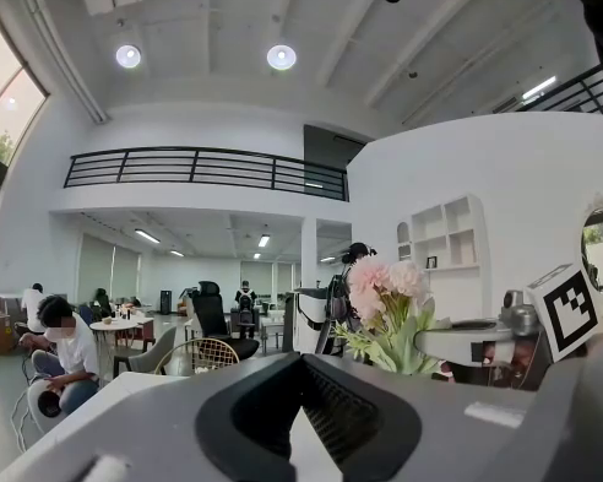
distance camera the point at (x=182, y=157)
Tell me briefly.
3.10 meters or so.
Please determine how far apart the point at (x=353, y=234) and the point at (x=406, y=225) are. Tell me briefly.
Approximately 1.40 meters.
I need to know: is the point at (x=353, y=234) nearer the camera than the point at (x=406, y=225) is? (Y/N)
N
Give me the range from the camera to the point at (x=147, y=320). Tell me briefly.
Approximately 2.34 meters.
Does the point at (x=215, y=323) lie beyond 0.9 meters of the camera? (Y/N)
Y
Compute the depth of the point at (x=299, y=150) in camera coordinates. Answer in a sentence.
It's 3.98 meters away.
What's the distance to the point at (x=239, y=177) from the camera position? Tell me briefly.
Somewhere near 3.39 meters.
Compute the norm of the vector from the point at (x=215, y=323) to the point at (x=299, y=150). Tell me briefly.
About 3.76 meters, straight-line.
